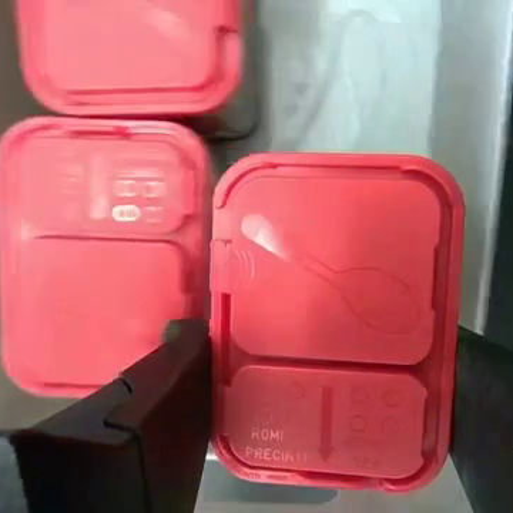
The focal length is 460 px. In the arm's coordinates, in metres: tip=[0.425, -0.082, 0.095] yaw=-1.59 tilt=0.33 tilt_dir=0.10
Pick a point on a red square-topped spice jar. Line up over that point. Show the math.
Red square-topped spice jar: at (337, 314)
Spot straight below the gripper: (319, 340)
Offset right in the picture ≈ 0.003 m
Offset up in the picture ≈ 0.009 m
Picture right, in the arm's axes = (cos(yaw), sin(yaw)) = (cos(-1.59), sin(-1.59)) = (-0.019, -1.000)
Picture up, in the arm's axes = (-sin(yaw), cos(yaw)) = (1.000, -0.019)
Move = offset right × picture right + offset up × picture up = 0.003 × (-0.019, -1.000) + 0.009 × (1.000, -0.019) = (0.009, -0.003) m
Target = tip + move = (0.425, -0.082) + (0.009, -0.003) = (0.434, -0.085) m
Distance to move = √(0.009² + (-0.003)²) = 0.009 m
Lined up to begin with (within 0.02 m)? 0.009 < 0.02, so yes
